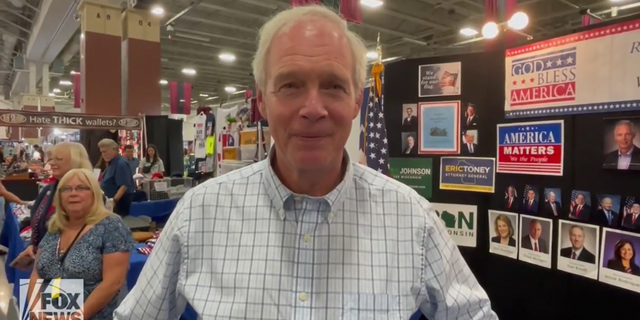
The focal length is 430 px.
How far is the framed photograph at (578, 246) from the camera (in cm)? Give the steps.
Endpoints: (578, 222), (578, 275)
Real size ≈ 27.3 cm
Size in the image = 275 - 222 = 53 px
Distance from the camera = focal length * real size / size in the image = 430 * 27.3 / 53 = 221.5 cm
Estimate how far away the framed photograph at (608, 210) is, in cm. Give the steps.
Endpoints: (607, 194), (607, 226)
Real size ≈ 15.7 cm
Size in the image = 226 - 194 = 32 px
Distance from the camera = focal length * real size / size in the image = 430 * 15.7 / 32 = 211.0 cm
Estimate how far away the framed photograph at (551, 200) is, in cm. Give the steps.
Endpoints: (551, 188), (551, 216)
Real size ≈ 15.7 cm
Size in the image = 216 - 188 = 28 px
Distance from the camera = focal length * real size / size in the image = 430 * 15.7 / 28 = 241.1 cm
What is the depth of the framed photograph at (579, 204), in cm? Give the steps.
Endpoints: (580, 190), (580, 220)
Real size ≈ 15.6 cm
Size in the image = 220 - 190 = 30 px
Distance from the camera = focal length * real size / size in the image = 430 * 15.6 / 30 = 223.6 cm
